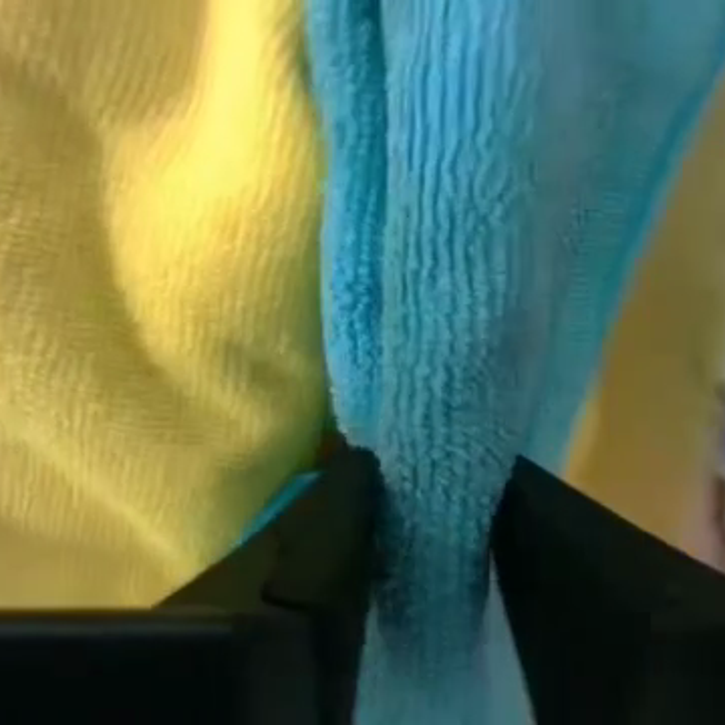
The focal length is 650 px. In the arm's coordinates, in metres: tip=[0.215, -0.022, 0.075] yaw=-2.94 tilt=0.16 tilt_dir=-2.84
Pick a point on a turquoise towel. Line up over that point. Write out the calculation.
Turquoise towel: at (512, 107)
Where the gripper would land: (442, 481)
Offset right in the picture: about 0.005 m
Offset up in the picture: about 0.058 m
Picture right, in the arm's axes = (cos(yaw), sin(yaw)) = (cos(-2.94), sin(-2.94)) = (-0.980, -0.200)
Picture up, in the arm's axes = (-sin(yaw), cos(yaw)) = (0.200, -0.980)
Move = offset right * picture right + offset up * picture up = 0.005 * (-0.980, -0.200) + 0.058 * (0.200, -0.980) = (0.007, -0.058) m
New position = tip + move = (0.215, -0.022) + (0.007, -0.058) = (0.222, -0.080) m
Distance to move = sqrt(0.007^2 + (-0.058)^2) = 0.058 m
Lined up before the move (within 0.02 m)? 0.058 >= 0.02, so no
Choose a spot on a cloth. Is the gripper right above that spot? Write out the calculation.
Cloth: at (79, 391)
Where the gripper would land: (442, 481)
Offset right in the picture: about -0.060 m
Offset up in the picture: about 0.014 m
Picture right, in the arm's axes = (cos(yaw), sin(yaw)) = (cos(-2.94), sin(-2.94)) = (-0.980, -0.200)
Picture up, in the arm's axes = (-sin(yaw), cos(yaw)) = (0.200, -0.980)
Move = offset right * picture right + offset up * picture up = -0.060 * (-0.980, -0.200) + 0.014 * (0.200, -0.980) = (0.062, -0.002) m
New position = tip + move = (0.215, -0.022) + (0.062, -0.002) = (0.277, -0.024) m
Distance to move = sqrt(0.062^2 + (-0.002)^2) = 0.062 m
Lined up (within 0.02 m)? 0.062 >= 0.02, so no
